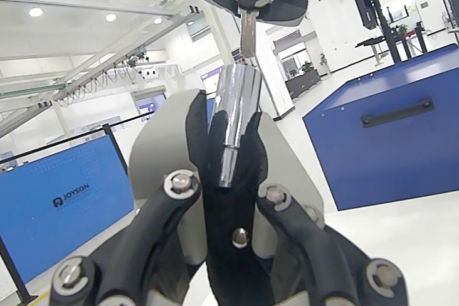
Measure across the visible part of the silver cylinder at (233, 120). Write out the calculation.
Real size ≈ 5.2 cm
Endpoints: (222, 187), (243, 64)
Apparent size = √((243 - 222)² + (187 - 64)²) = 125 px
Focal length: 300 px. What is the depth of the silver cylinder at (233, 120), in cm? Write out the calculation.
Depth = focal length × real size / apparent size = 300 × 5.2 / 125 = 12.5 cm
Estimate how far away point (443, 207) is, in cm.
52.2
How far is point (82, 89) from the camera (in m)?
6.308
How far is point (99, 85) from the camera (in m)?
6.422
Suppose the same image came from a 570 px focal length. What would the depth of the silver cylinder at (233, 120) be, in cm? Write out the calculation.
Depth = focal length × real size / apparent size = 570 × 5.2 / 125 = 23.7 cm
